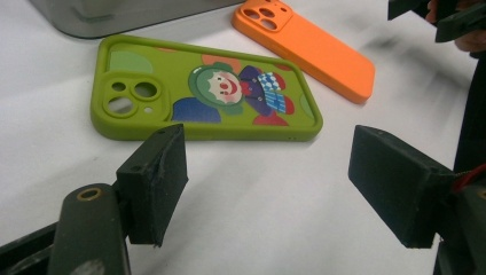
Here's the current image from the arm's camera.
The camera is 131 mm above the work surface.
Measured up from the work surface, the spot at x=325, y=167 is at 0 mm.
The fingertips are 46 mm off the work surface.
